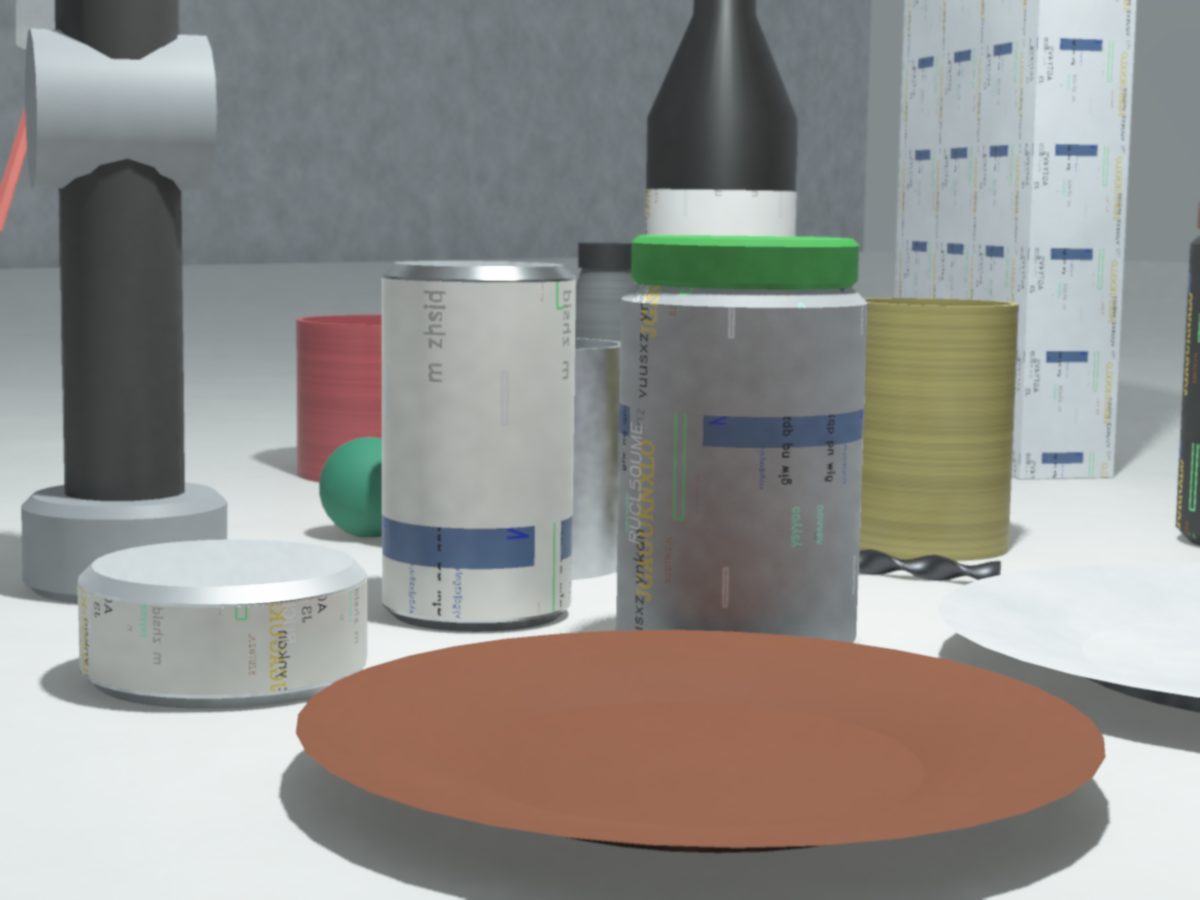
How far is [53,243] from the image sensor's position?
378.3 cm

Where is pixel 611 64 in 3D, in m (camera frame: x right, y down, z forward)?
(0.030, -0.997, 5.035)

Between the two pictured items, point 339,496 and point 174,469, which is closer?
point 174,469

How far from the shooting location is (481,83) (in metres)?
4.667

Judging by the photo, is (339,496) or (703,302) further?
(339,496)

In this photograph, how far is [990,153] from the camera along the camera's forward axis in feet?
3.499

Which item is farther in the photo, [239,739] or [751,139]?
[751,139]

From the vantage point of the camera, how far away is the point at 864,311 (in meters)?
0.607

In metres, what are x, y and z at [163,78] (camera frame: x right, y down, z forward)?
(-0.152, -0.129, 0.678)

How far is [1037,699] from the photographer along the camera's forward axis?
20.32 inches

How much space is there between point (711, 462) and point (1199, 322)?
0.331 metres

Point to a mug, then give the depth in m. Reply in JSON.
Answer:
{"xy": [938, 427], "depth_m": 0.788}

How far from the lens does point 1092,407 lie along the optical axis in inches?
40.95

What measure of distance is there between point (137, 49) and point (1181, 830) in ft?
1.429

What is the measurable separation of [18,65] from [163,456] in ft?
10.547

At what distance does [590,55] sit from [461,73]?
1.580 ft

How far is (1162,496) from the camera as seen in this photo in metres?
0.985

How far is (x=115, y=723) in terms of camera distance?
53.4cm
